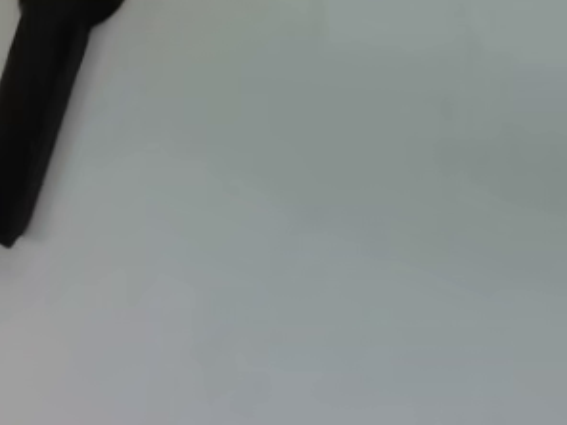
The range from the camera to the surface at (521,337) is 0.380 m.
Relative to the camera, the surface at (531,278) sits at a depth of 0.388 m.
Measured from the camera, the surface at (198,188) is 0.421 m away.
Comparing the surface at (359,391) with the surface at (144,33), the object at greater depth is the surface at (144,33).
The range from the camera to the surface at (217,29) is 0.450 m.
